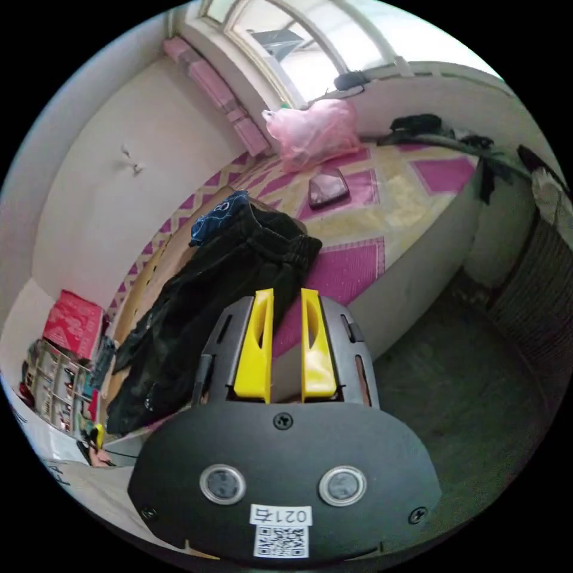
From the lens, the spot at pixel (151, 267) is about 225 centimeters away.
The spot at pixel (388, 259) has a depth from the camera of 37 centimeters.
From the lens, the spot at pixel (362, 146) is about 85 centimeters away.
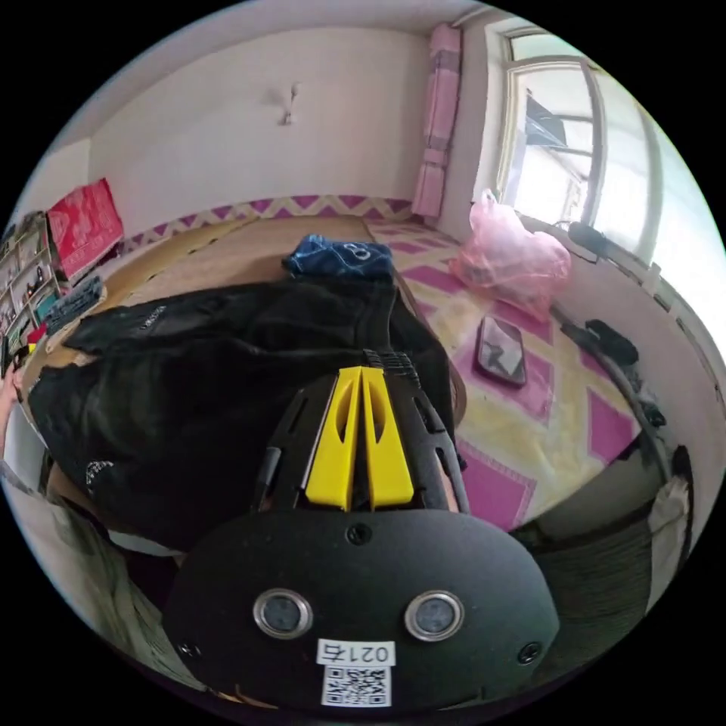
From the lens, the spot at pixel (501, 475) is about 37 centimeters away.
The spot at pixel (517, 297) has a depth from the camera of 88 centimeters.
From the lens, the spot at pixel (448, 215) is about 234 centimeters away.
